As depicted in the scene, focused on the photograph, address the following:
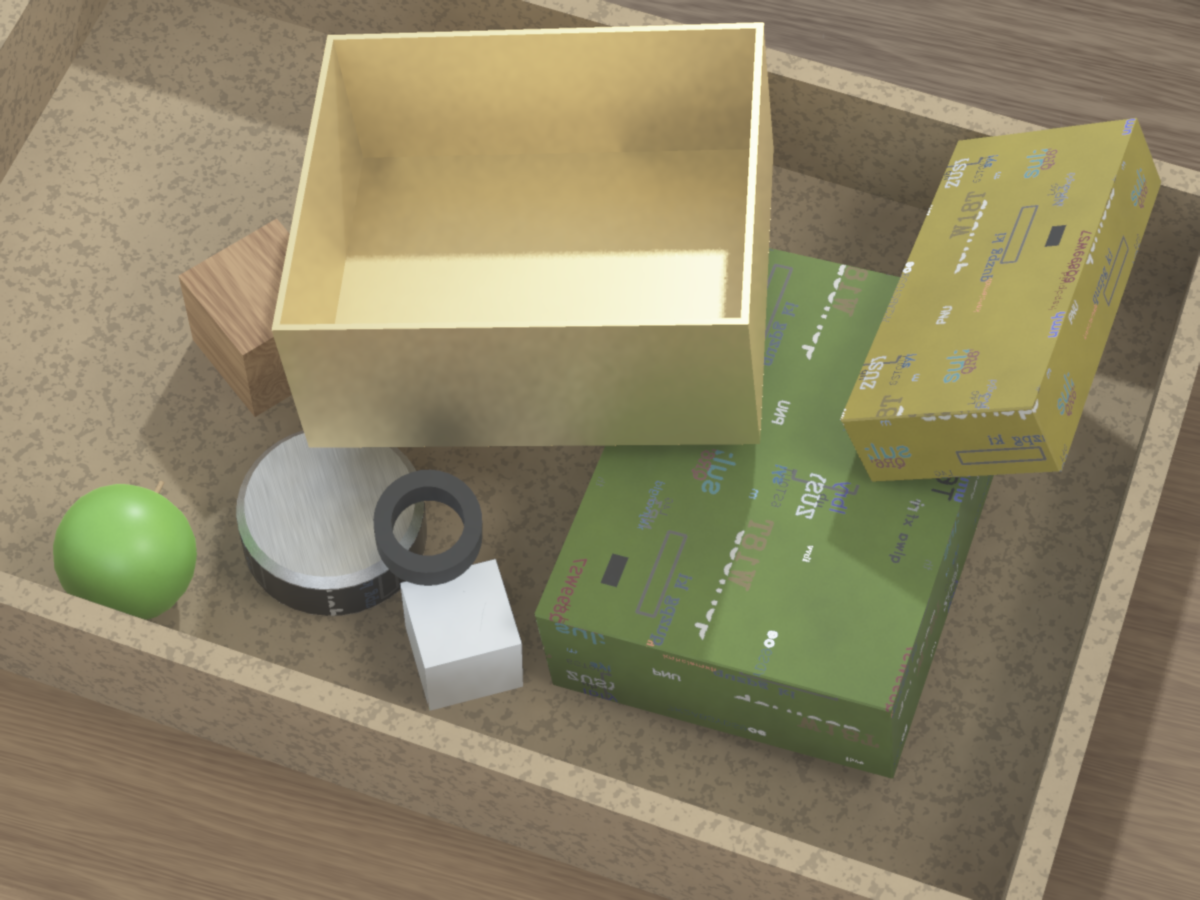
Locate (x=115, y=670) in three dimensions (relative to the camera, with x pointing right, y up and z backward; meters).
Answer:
(-0.210, -0.095, -1.157)

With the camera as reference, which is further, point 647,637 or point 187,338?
point 187,338

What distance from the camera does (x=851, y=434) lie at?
1.144 m

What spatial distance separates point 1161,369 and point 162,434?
1.562 feet

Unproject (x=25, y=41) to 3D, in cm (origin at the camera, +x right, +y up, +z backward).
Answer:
(-28.3, 20.1, -131.5)

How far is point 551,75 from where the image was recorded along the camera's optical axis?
1.235 metres

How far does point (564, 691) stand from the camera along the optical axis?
1.198 metres

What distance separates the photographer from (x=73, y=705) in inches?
47.07

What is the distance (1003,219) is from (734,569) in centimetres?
20.3

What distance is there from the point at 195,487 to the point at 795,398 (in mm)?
285

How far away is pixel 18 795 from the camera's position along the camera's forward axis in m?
1.173

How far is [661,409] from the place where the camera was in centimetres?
114.6

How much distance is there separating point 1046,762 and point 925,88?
141.9cm

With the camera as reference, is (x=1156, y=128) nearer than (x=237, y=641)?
No

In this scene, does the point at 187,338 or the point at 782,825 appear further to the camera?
the point at 187,338

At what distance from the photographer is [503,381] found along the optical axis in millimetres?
1139

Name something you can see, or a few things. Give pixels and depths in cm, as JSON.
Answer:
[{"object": "box", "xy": [769, 555], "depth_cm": 114.9}]

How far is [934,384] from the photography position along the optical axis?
1.131 metres
